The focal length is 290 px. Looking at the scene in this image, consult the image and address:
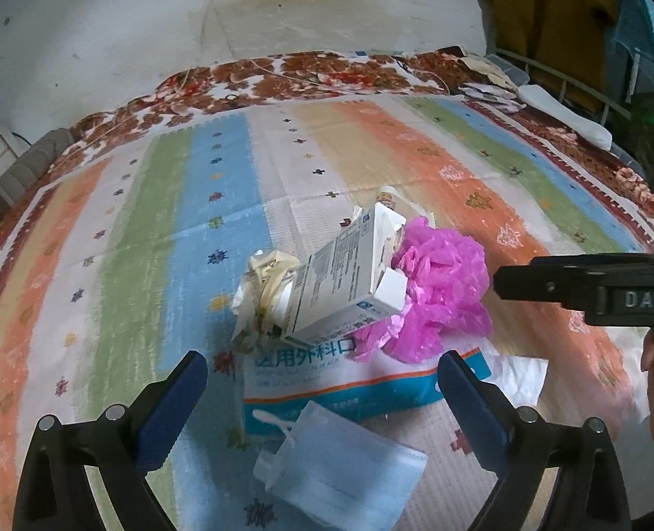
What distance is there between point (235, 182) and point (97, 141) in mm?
663

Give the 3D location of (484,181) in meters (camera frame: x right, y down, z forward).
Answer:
(0.244, -0.132, 0.381)

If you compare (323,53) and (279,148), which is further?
(323,53)

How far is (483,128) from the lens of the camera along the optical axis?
0.55 m

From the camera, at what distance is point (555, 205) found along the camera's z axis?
0.35 m

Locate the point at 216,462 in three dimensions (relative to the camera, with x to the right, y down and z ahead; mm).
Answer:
(-76, 135, 152)

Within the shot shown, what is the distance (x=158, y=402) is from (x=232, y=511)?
0.13 metres

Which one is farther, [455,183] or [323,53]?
[323,53]

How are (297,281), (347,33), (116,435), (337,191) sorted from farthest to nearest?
(347,33) > (337,191) > (297,281) > (116,435)

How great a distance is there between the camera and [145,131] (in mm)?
590

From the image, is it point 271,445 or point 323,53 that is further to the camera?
point 323,53

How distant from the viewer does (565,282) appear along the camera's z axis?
11.7cm

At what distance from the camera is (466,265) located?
0.555ft

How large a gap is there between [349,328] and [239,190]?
270 millimetres

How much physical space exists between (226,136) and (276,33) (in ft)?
2.00

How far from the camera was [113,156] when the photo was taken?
0.52m

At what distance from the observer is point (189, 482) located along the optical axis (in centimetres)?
13.8

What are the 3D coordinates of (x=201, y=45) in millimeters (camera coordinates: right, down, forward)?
(-426, -767, 698)

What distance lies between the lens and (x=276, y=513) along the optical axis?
12.9 centimetres

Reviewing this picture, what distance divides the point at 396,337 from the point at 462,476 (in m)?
0.11

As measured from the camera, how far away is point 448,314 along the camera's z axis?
165 mm

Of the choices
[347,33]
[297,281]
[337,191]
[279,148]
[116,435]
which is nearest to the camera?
[116,435]

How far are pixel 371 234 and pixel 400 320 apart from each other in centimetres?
5.4
